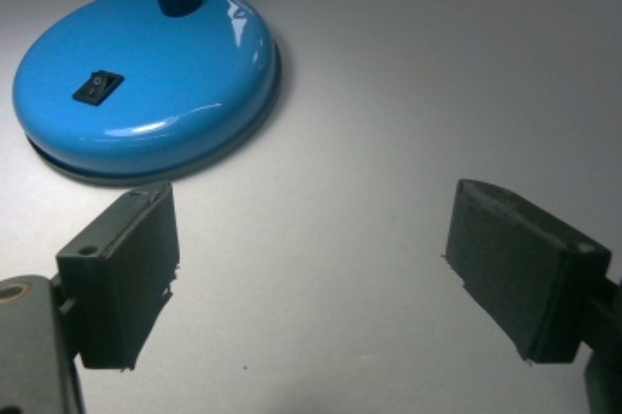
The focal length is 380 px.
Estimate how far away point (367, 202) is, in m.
0.164
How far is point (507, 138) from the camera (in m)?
0.179
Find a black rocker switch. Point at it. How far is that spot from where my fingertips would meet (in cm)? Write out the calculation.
Where the fingertips would meet: at (315, 228), depth ≈ 11.2 cm
Black rocker switch: at (97, 88), depth ≈ 17.9 cm
Forward = object depth - fingertip depth = 17.9 - 11.2 = 6.7 cm
Right of the fingertips ≈ -9.9 cm
Down from the fingertips ≈ -6.3 cm
Straight-line distance = √(forward² + right² + down²) = √(6.7² + (-9.9)² + (-6.3)²) = 13.5 cm
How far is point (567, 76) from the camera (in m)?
0.200
